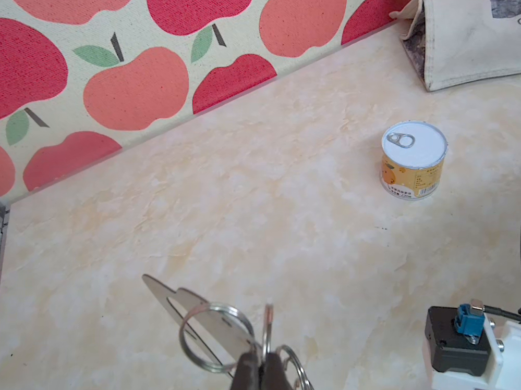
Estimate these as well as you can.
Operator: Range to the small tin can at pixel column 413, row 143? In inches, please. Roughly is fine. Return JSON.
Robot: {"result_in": 17}
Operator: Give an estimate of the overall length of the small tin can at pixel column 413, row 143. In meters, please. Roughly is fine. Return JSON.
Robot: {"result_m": 0.09}
